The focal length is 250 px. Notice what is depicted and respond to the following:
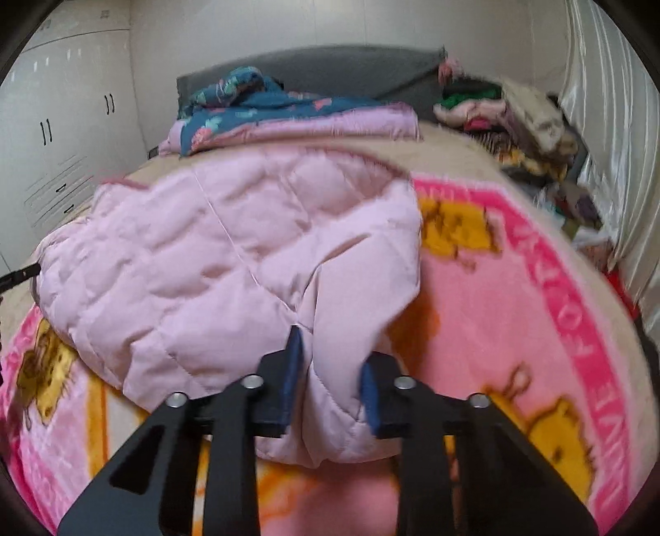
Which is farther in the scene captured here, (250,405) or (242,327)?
(242,327)

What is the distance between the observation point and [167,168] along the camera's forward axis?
994 millimetres

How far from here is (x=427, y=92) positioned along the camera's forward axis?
1.383 metres

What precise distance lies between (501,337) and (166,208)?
0.335 m

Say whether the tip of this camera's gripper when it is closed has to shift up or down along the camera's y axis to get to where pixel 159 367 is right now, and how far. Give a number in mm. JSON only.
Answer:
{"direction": "down", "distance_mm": 20}

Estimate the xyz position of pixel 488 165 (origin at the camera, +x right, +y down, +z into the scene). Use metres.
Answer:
(0.563, -0.370, 0.707)

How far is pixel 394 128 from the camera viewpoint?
0.964 metres

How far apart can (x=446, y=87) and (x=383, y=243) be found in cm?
169.9

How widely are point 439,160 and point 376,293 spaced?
777mm

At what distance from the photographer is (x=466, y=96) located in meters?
1.078

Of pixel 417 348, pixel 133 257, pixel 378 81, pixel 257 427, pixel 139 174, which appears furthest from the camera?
pixel 378 81

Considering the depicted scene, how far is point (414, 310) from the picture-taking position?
0.243 meters

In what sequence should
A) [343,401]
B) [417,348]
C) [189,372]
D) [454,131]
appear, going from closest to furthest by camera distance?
[343,401] < [189,372] < [417,348] < [454,131]

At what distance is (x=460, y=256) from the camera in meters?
0.309

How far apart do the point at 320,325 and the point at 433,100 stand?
196.1cm

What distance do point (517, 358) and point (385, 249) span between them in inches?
7.03

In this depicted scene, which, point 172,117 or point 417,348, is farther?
point 172,117

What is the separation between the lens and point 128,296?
13.5 cm

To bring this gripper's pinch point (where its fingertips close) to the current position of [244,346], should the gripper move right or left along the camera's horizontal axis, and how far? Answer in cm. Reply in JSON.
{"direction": "left", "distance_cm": 4.4}

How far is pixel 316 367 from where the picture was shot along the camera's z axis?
105 mm

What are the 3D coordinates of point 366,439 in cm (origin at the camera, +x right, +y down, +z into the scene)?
(1.6, 7.0, 8.7)

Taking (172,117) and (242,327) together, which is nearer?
(242,327)

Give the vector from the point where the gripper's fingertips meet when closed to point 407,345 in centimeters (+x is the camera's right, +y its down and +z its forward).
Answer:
(7.0, 3.1, 8.3)

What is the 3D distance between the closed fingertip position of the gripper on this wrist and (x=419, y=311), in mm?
145

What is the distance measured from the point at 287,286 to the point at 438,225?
315mm

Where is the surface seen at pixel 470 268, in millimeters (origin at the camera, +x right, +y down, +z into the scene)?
(181, -3, 289)

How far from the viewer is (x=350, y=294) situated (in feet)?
0.389
